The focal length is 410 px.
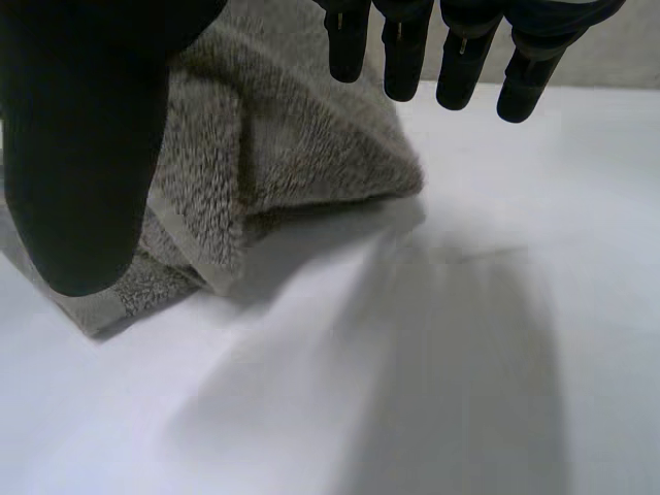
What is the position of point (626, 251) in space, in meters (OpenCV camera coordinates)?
(0.164, 0.004, 0.220)

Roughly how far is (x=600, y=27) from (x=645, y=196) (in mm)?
406

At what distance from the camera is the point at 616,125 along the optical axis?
0.411m

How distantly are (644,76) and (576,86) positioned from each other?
7.8 cm

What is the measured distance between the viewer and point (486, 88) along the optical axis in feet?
1.933

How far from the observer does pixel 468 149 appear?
355mm

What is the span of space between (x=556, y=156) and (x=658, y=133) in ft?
0.450

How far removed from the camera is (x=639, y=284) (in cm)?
20.0

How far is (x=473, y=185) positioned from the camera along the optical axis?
29.7 centimetres

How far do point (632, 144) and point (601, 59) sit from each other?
0.287 meters

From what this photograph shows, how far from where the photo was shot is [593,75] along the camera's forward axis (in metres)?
0.573

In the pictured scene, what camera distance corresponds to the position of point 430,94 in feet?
1.822

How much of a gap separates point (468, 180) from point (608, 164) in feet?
0.397

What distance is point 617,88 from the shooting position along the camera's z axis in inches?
22.42

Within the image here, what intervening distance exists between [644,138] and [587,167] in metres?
0.109

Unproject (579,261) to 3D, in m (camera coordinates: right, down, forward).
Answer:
(0.135, 0.009, 0.216)

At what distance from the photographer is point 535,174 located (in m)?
0.307

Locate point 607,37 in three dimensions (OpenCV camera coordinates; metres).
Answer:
(0.381, -0.280, 0.545)
